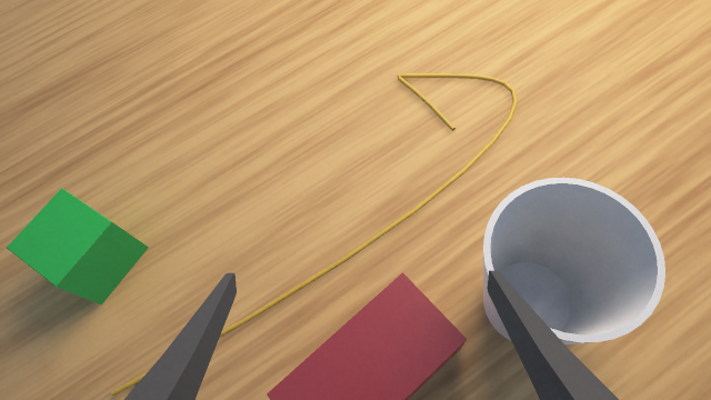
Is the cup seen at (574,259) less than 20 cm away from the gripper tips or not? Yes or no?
yes
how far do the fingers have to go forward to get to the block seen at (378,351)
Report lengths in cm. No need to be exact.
approx. 8 cm
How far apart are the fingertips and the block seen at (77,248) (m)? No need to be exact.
approx. 0.21 m
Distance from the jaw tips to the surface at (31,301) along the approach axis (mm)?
approx. 148 mm
